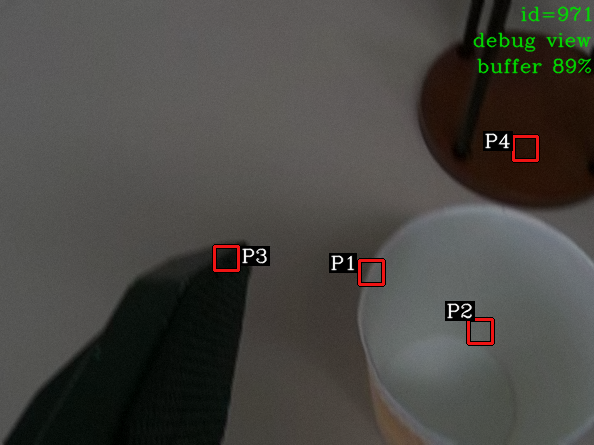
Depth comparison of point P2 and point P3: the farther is point P2.
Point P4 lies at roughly 0.291 m from the camera.
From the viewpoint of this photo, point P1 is 0.181 m away.
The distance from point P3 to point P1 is 0.089 m.
